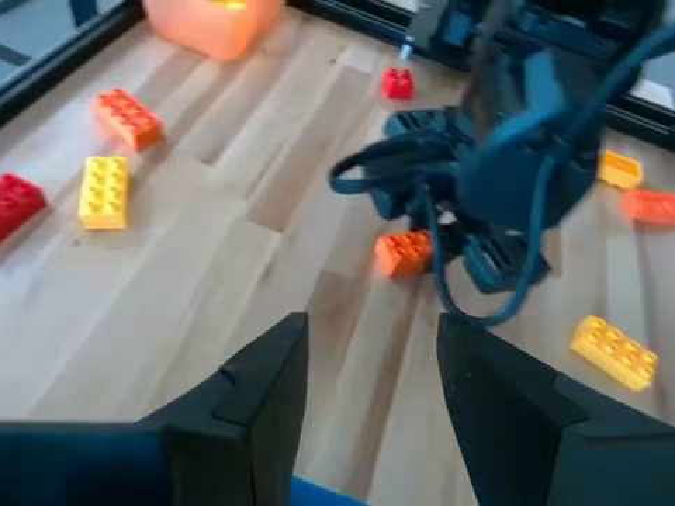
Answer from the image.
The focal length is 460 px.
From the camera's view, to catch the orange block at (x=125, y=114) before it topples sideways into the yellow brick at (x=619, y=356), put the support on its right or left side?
Right
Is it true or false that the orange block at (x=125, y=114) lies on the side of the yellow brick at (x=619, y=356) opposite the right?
True
